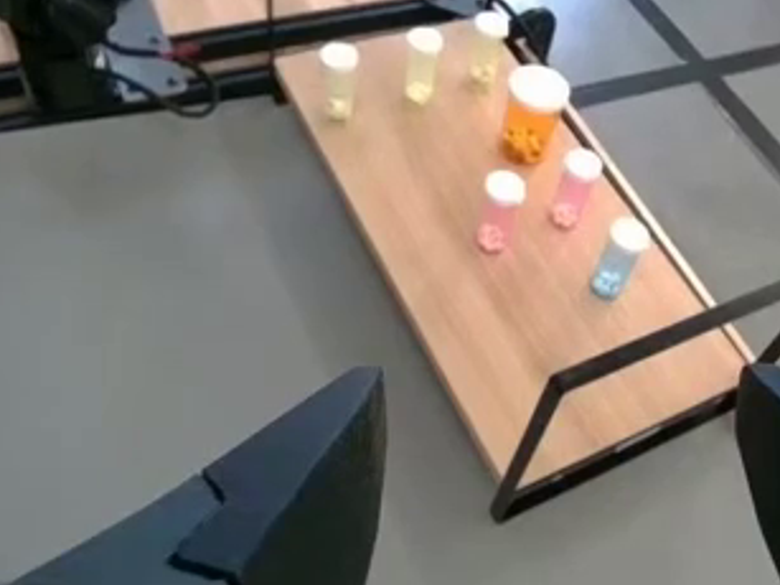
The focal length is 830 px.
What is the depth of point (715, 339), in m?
0.580
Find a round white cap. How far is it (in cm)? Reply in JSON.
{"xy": [539, 85], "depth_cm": 60.7}
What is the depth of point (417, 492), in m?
0.525
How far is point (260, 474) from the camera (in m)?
0.076
